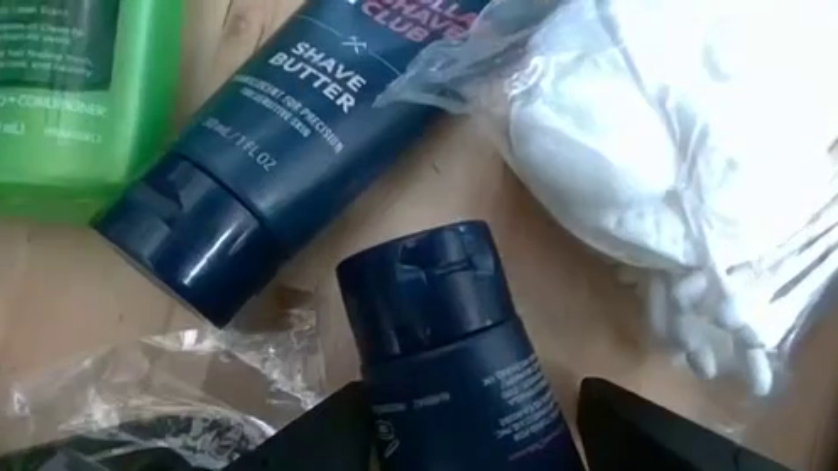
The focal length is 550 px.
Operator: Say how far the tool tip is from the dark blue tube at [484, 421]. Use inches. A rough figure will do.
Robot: About 1 inch
